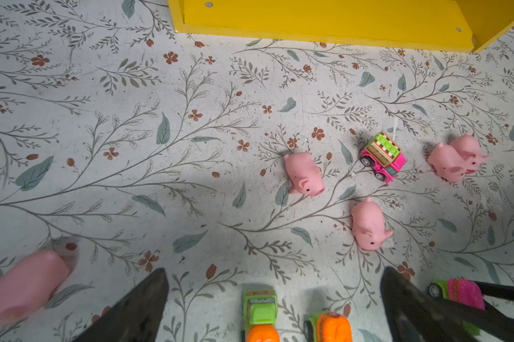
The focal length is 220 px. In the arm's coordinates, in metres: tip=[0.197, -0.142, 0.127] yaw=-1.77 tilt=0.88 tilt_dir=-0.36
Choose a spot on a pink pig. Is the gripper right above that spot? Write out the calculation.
Pink pig: at (304, 172)
Going straight down, the gripper lands at: (248, 267)
Error right in the image: about 0.049 m
Error up in the image: about 0.079 m
Image right, in the arm's axes = (cos(yaw), sin(yaw)) = (cos(-1.77), sin(-1.77)) = (-0.198, -0.980)
Image up, in the arm's axes = (-sin(yaw), cos(yaw)) = (0.980, -0.198)
Move = error right * image right + error up * image up = 0.049 * (-0.198, -0.980) + 0.079 * (0.980, -0.198) = (0.068, -0.064) m
New position = tip + move = (0.197, -0.142) + (0.068, -0.064) = (0.265, -0.206) m
Distance to move = sqrt(0.068^2 + (-0.064)^2) = 0.093 m
Lined up (within 0.02 m)? 0.093 >= 0.02, so no
